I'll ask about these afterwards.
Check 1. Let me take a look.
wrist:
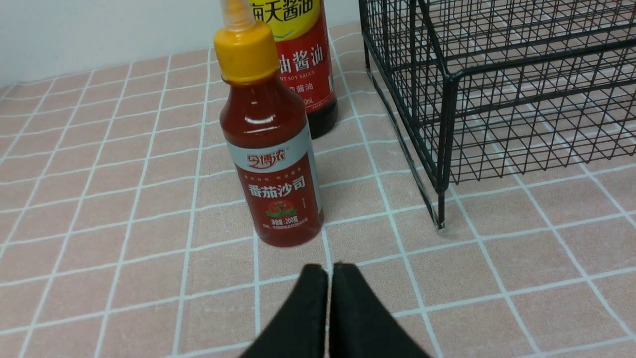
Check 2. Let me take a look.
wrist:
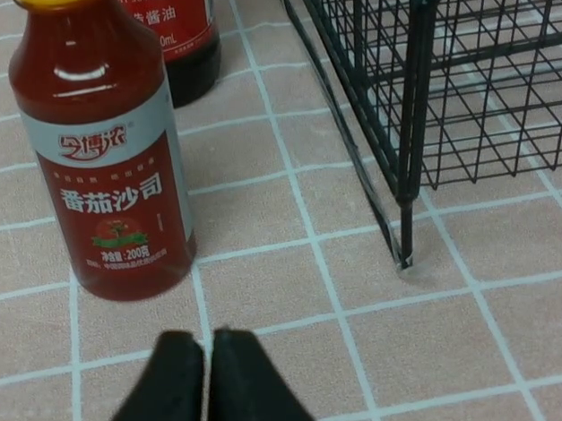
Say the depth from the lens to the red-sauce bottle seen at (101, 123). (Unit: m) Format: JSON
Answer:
{"value_m": 0.246}
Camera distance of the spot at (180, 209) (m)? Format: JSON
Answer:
{"value_m": 0.295}
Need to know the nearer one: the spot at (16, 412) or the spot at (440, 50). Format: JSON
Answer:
{"value": "spot at (16, 412)"}
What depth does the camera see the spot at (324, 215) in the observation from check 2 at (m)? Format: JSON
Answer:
{"value_m": 0.332}
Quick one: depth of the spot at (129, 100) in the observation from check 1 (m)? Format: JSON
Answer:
{"value_m": 0.487}
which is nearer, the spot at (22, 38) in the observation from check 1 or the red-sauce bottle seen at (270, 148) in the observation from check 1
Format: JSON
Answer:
{"value": "red-sauce bottle seen at (270, 148) in the observation from check 1"}
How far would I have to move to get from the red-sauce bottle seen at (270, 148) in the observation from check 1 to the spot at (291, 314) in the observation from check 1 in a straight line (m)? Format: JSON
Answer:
{"value_m": 0.170}
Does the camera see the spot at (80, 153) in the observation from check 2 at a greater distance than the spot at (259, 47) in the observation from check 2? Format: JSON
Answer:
{"value": false}
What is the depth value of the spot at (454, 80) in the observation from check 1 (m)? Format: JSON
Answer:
{"value_m": 0.221}
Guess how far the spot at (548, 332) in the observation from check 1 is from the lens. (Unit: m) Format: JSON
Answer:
{"value_m": 0.239}
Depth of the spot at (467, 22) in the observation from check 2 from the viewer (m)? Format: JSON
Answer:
{"value_m": 0.426}
